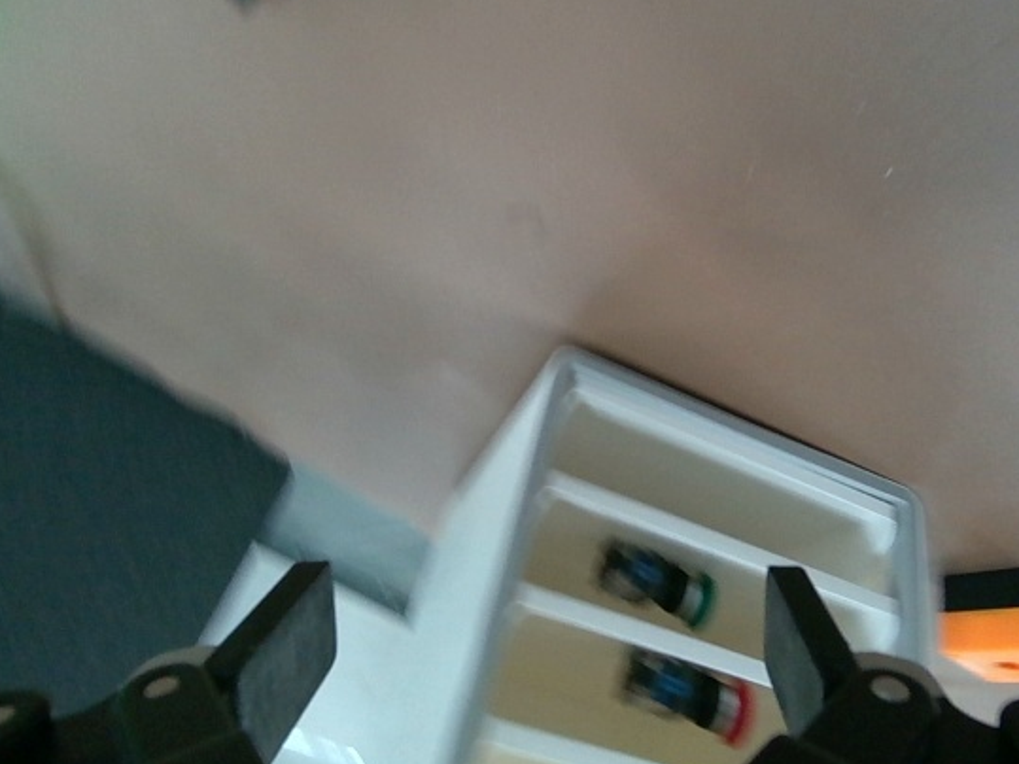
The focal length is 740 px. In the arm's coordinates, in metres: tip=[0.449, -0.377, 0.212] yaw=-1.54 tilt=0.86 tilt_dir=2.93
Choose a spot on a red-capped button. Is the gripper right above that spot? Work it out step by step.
Red-capped button: pixel (689, 698)
Spot straight below the gripper: (707, 58)
Gap right in the picture ≈ 0.049 m (measured parallel to the ground, though from here the point appears left of the landing spot)
Gap up in the picture ≈ -0.319 m
Picture right, in the arm's axes = (cos(yaw), sin(yaw)) = (cos(-1.54), sin(-1.54)) = (0.031, -1.000)
Picture up, in the arm's axes = (-sin(yaw), cos(yaw)) = (1.000, 0.031)
Move = gap right × picture right + gap up × picture up = 0.049 × (0.031, -1.000) + (-0.319) × (1.000, 0.031) = (-0.317, -0.059) m
Target = tip + move = (0.449, -0.377) + (-0.317, -0.059) = (0.132, -0.436) m
Length of the move = √((-0.317)² + (-0.059)²) = 0.322 m
Lined up (within 0.02 m)? 0.322 ≥ 0.02, so no
